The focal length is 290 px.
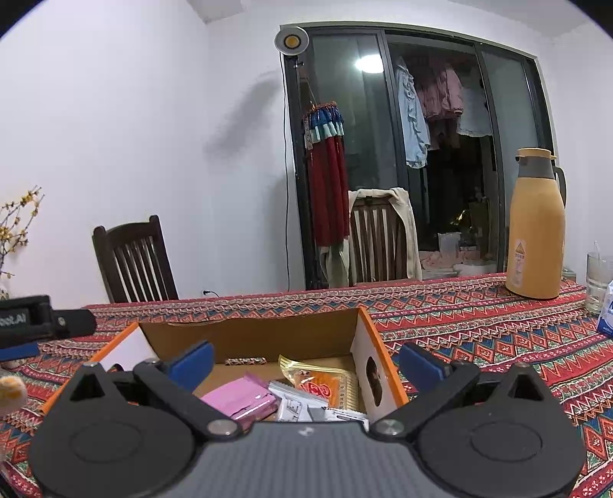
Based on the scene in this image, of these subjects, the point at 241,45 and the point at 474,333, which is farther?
the point at 241,45

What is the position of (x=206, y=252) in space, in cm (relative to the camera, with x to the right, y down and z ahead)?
(-64.4, -15.4, 174.3)

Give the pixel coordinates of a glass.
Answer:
[597, 276]

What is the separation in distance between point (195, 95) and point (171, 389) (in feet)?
6.653

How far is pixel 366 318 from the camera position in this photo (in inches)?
12.77

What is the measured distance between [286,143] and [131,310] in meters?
1.527

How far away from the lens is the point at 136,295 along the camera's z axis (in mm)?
944

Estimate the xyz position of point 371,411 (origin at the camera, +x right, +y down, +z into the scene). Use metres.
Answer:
(0.063, 0.133, 0.254)

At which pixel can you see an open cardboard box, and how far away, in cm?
(249, 333), 37.0 cm

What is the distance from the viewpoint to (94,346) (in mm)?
439

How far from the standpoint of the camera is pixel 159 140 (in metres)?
1.165

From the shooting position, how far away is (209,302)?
64.3 centimetres

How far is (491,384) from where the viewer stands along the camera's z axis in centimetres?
7.3

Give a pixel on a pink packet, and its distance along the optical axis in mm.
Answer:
(241, 400), 270 mm

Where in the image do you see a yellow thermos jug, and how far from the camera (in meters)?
(536, 226), 0.425 meters

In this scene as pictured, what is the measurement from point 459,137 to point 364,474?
11.961 ft

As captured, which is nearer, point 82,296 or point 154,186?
point 82,296

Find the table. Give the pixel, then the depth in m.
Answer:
(478,326), 0.400 m

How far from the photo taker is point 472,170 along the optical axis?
318.9 centimetres

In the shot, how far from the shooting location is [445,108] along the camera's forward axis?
7.188 feet

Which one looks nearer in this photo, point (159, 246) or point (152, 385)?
point (152, 385)

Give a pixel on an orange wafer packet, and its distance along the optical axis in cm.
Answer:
(322, 383), 30.9 cm

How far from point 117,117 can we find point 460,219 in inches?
150.61
